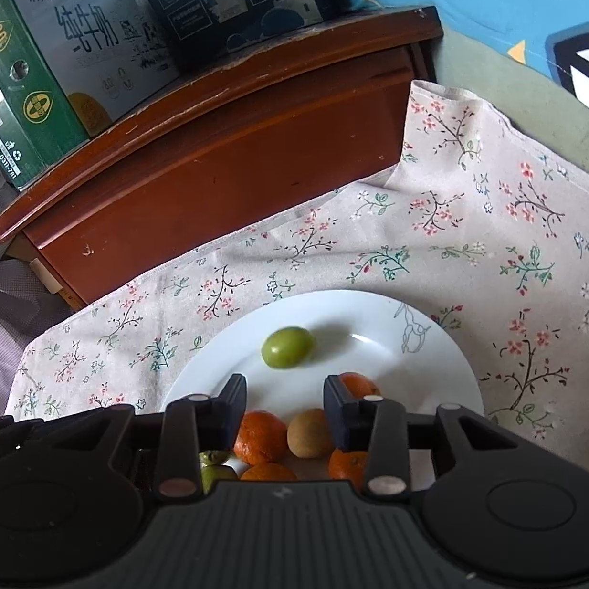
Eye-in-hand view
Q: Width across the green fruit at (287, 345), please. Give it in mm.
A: 35
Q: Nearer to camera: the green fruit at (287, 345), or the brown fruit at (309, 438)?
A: brown fruit
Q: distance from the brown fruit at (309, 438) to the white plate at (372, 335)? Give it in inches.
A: 3.2
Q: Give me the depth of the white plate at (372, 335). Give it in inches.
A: 8.7
